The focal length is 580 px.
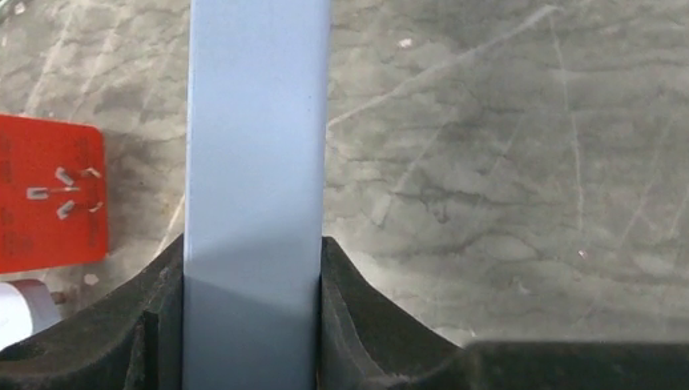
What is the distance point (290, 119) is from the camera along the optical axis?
0.366ft

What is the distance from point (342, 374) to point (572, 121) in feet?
0.426

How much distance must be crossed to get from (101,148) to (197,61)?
0.162 metres

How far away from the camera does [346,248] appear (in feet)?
0.685

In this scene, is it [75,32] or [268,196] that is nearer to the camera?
[268,196]

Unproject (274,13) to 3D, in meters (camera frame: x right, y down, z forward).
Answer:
(-0.014, -0.035, 0.110)

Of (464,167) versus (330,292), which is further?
(464,167)

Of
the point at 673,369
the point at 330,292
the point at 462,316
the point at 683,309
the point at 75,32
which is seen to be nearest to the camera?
the point at 673,369

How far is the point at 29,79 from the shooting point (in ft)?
0.881

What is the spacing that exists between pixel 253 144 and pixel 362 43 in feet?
0.354

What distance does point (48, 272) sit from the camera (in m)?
0.264

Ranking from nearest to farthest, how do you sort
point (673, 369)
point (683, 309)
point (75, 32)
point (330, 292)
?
point (673, 369)
point (330, 292)
point (683, 309)
point (75, 32)

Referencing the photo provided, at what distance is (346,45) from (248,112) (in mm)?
107

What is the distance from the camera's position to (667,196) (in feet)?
0.570

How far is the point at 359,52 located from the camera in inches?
8.13

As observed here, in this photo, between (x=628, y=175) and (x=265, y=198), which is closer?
(x=265, y=198)

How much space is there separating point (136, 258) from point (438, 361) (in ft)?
0.648

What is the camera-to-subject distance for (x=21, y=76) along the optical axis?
0.271m

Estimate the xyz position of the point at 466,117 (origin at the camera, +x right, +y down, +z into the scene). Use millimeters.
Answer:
(39, -25, 194)

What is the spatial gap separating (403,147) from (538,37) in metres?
0.054

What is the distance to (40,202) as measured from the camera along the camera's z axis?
0.215m

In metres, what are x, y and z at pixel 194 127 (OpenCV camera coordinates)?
(-0.029, -0.013, 0.110)

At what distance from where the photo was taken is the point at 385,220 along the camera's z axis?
0.204m
